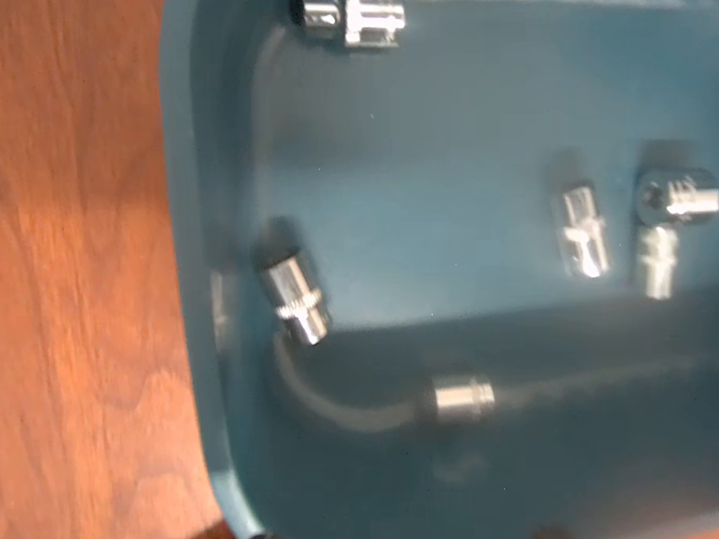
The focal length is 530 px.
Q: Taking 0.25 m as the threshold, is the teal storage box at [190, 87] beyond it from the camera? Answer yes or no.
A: no
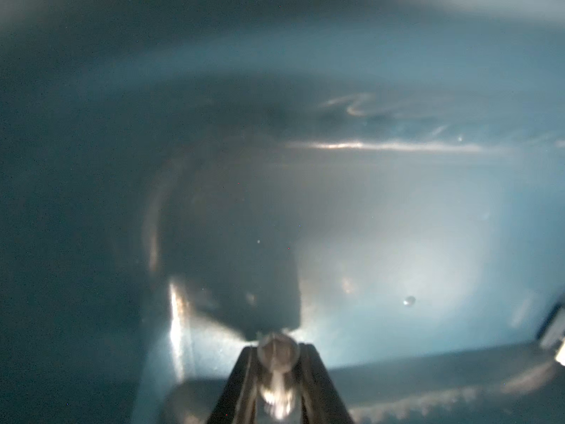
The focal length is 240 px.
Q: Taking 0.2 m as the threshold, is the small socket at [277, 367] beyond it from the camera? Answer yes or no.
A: no
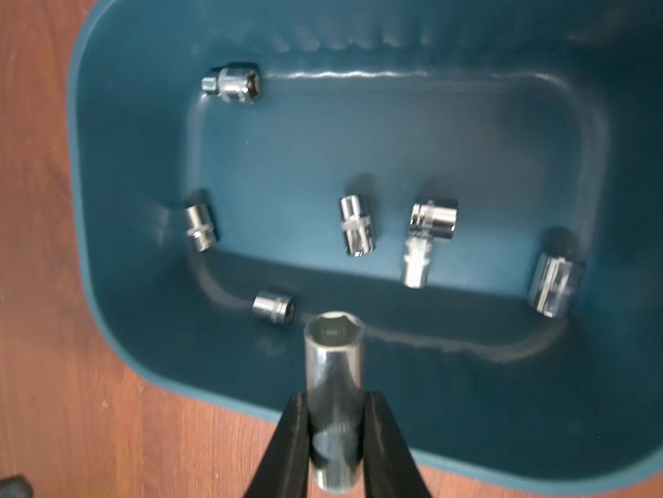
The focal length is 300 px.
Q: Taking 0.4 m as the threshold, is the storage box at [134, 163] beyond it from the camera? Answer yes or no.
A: no
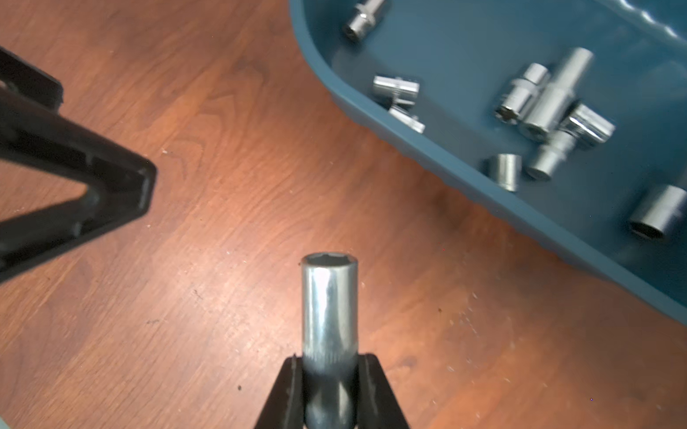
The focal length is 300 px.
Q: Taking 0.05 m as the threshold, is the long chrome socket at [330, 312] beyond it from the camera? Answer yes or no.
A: yes
